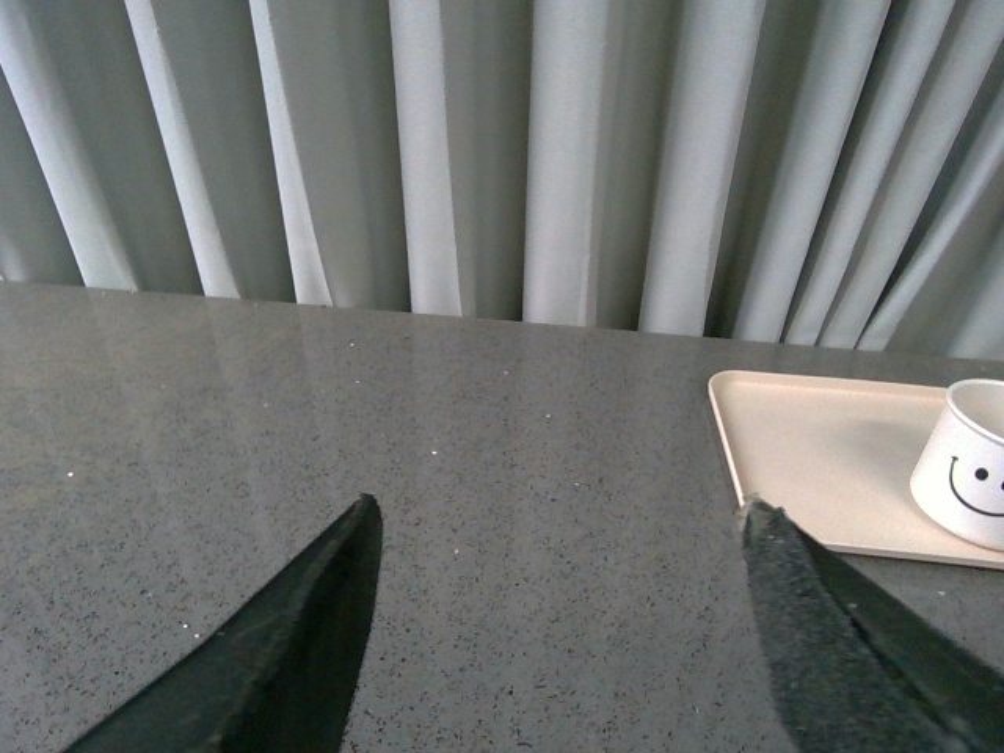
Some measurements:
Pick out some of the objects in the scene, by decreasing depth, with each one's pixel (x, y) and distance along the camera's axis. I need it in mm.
gray curtain: [800, 171]; 567 mm
beige tray: [840, 457]; 502 mm
white smiley mug: [957, 480]; 415 mm

